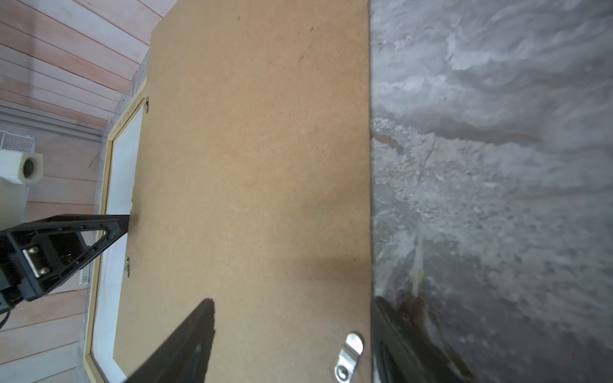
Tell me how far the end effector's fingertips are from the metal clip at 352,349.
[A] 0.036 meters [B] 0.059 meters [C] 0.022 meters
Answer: A
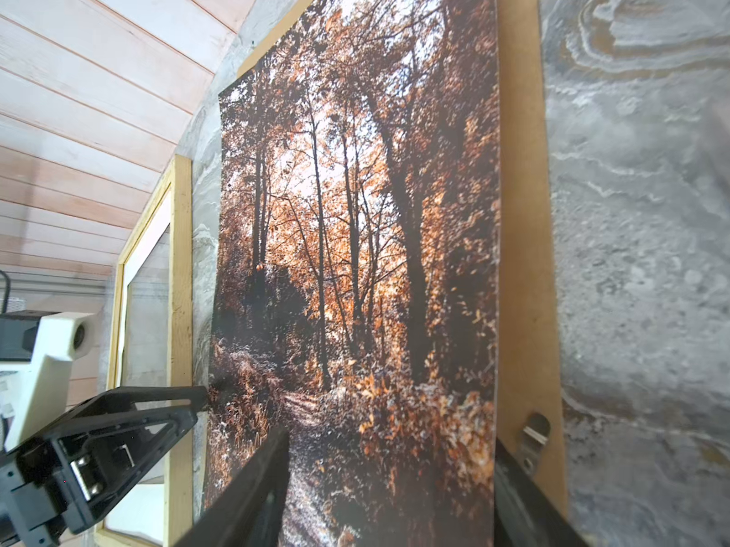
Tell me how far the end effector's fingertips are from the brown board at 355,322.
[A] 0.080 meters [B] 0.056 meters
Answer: A
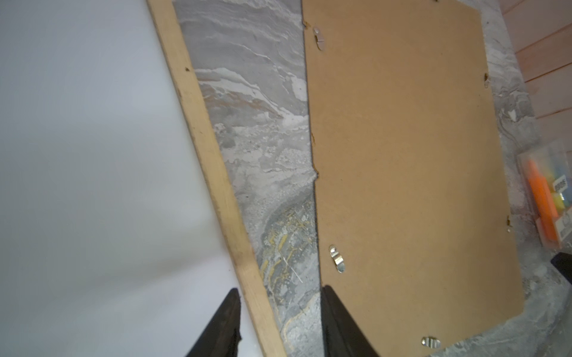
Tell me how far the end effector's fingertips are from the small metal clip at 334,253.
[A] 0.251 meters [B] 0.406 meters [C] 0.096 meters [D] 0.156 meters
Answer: C
